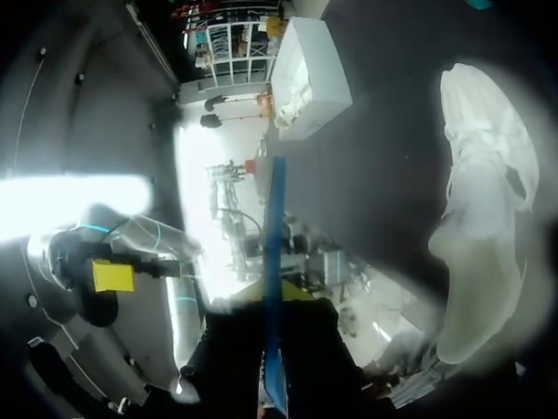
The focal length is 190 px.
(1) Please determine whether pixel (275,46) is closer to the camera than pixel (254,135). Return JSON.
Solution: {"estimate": true}
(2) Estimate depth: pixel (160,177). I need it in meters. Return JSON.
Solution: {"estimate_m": 4.41}
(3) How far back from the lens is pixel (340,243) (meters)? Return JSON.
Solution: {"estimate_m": 0.56}
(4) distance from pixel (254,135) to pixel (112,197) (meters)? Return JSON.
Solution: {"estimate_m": 3.67}
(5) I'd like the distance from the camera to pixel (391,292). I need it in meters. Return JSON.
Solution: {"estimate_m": 1.28}
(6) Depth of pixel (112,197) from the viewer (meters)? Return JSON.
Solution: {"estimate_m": 1.80}
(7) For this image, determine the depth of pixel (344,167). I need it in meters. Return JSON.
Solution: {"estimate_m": 0.48}
